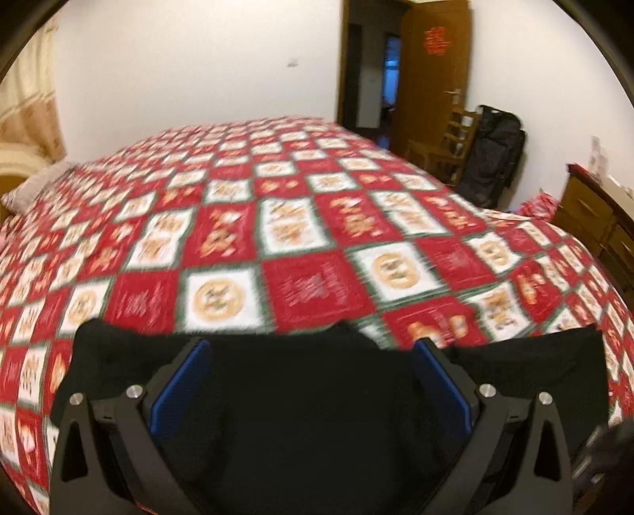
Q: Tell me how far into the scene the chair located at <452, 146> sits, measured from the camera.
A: Somewhere near 1617 millimetres.
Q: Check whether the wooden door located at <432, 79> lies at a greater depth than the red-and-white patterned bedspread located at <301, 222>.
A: Yes
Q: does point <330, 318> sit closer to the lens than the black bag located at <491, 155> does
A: Yes
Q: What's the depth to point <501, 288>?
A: Approximately 223 millimetres.
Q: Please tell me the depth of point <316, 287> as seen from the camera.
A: I'd estimate 242 millimetres.
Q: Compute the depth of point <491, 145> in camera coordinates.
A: The camera is 1219 millimetres from point <491, 145>.
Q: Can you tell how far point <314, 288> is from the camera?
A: Approximately 240 millimetres.
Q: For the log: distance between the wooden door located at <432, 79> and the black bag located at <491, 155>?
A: approx 1008 millimetres
